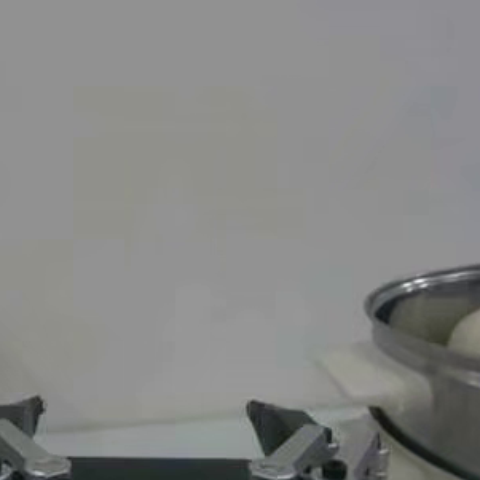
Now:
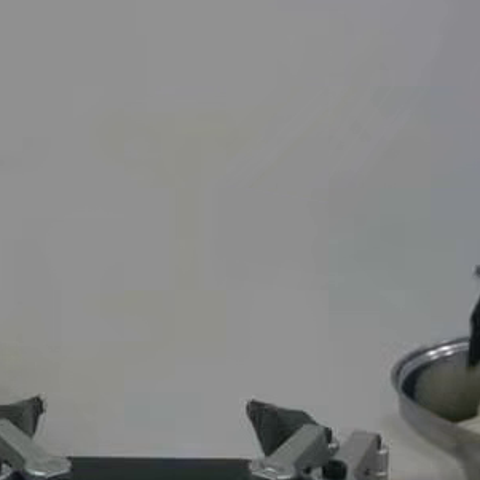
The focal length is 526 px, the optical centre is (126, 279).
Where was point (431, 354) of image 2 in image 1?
[406, 286]
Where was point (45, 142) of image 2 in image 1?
[20, 81]
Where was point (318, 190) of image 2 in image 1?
[299, 131]
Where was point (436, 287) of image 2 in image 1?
[413, 230]
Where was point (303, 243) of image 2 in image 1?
[283, 185]
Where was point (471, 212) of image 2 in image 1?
[450, 154]
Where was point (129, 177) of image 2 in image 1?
[108, 118]
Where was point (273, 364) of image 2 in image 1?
[252, 307]
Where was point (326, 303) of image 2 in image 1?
[305, 246]
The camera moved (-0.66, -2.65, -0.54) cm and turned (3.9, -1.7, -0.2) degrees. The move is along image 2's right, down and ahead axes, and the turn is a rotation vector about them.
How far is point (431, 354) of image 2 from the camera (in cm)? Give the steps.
Same point in image 1: (406, 286)
Lens distortion: small
Corrected for the turn = (406, 286) rotated by (-3.9, 1.7, 0.2) degrees = (427, 323)
Parallax in y = 323 - 354 = -31 px
Pixels from centre = 323 - 279 = 44 px
Depth = (focal length * move down - pixels from centre * move ahead) / parallax = (526 * (-2.65) - 44 * (-0.54)) / (-31) = (-1393.9 - (-23.76)) / (-31) = -1370.14 / (-31) = 44.2 cm
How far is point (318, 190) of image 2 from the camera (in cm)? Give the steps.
Same point in image 1: (299, 131)
Lens distortion: small
Corrected for the turn = (299, 131) rotated by (-3.9, 1.7, 0.2) degrees = (314, 168)
Parallax in y = 168 - 190 = -22 px
Pixels from centre = 168 - 279 = -111 px
Depth = (focal length * move down - pixels from centre * move ahead) / parallax = (526 * (-2.65) - (-111) * (-0.54)) / (-22) = (-1393.9 - 59.94) / (-22) = -1453.84 / (-22) = 66.1 cm
